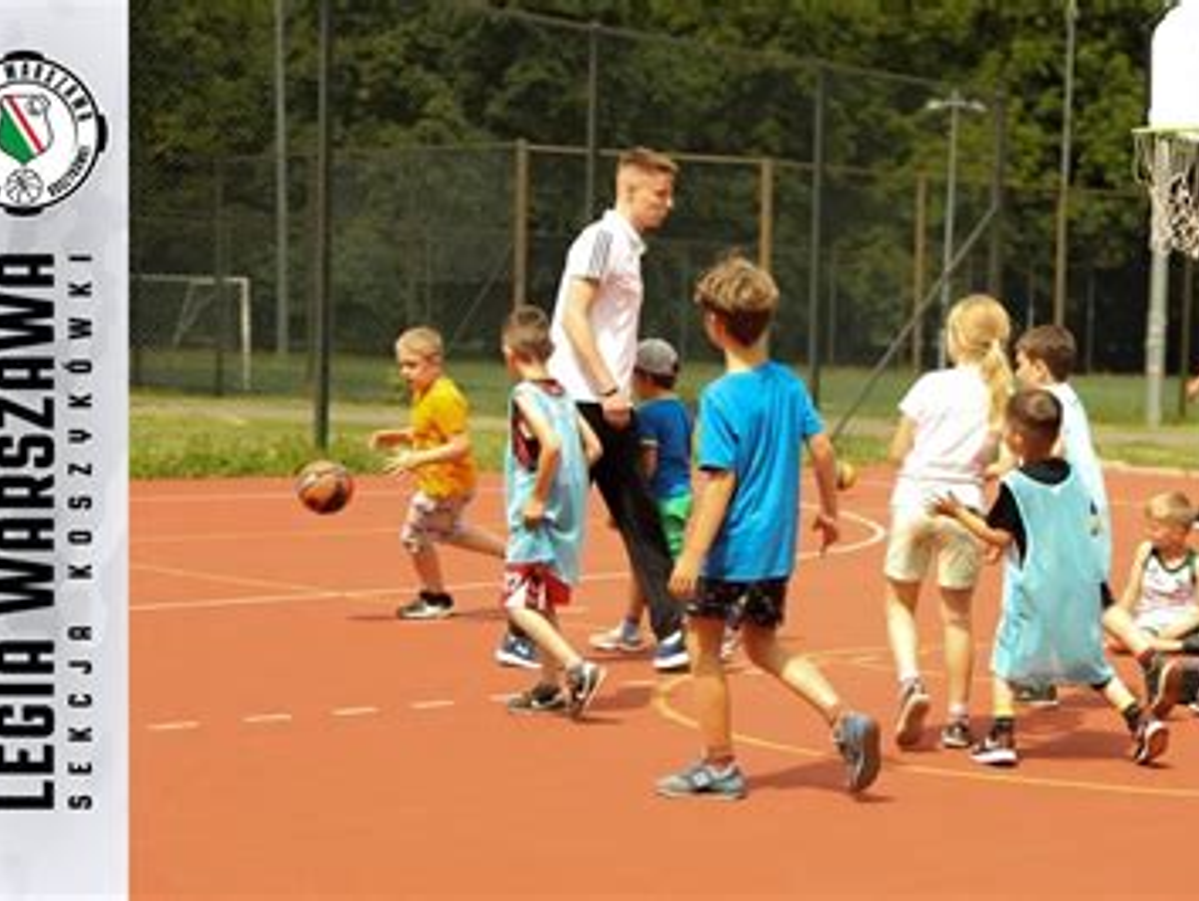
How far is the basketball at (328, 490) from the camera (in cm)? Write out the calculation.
Edge pixels: (296, 487), (354, 487)
True span: about 28.4 cm
Span in the image = 354 - 296 = 58 px
Focal length: about 2610 px
Distance from the camera = focal length * true span / span in the image = 2610 * 28.4 / 58 = 1278.0 cm
